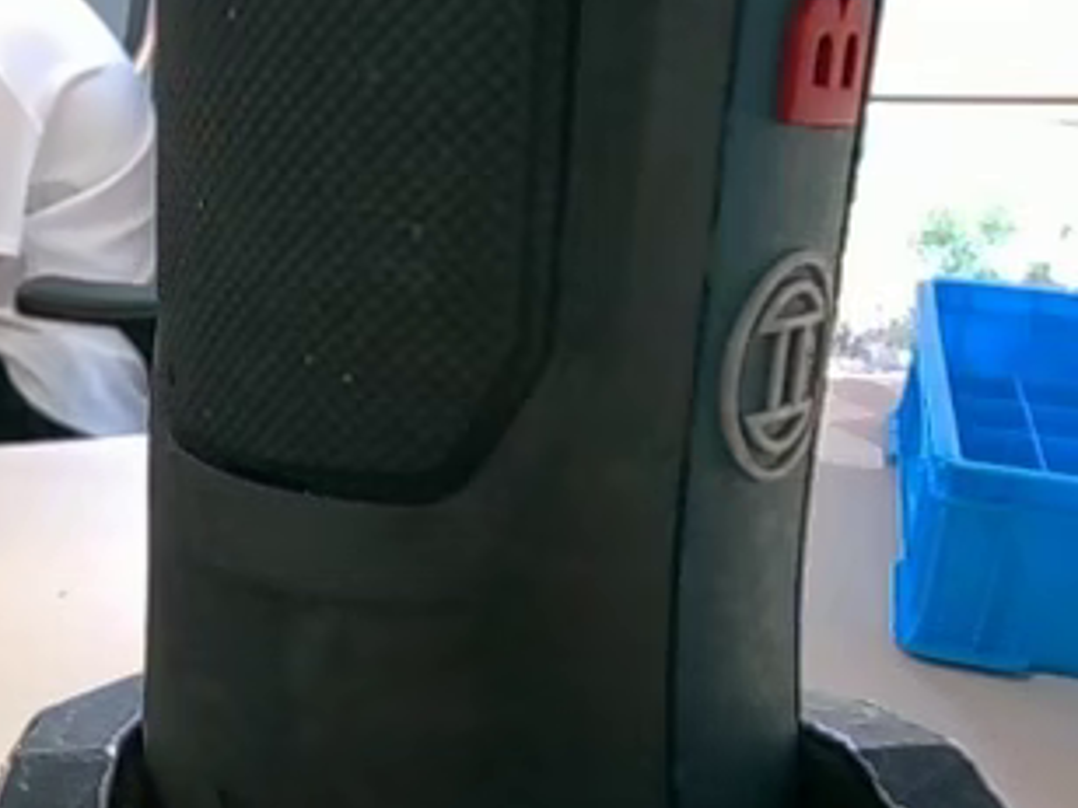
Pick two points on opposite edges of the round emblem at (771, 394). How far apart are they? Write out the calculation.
Physical size ≈ 1.0 cm
Opposite edges: (763, 481), (785, 258)
Apparent size = sqrt((785 - 763)^2 + (481 - 258)^2) = 224 px
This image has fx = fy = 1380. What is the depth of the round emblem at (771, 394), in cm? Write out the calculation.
Distance = focal length * physical size / apparent size = 1380 * 1.0 / 224 = 6.2 cm
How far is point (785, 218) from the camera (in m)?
0.06
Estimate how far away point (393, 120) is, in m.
0.06
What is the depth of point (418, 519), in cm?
6.3
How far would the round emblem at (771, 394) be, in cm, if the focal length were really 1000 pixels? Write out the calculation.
Distance = focal length * physical size / apparent size = 1000 * 1.0 / 224 = 4.5 cm
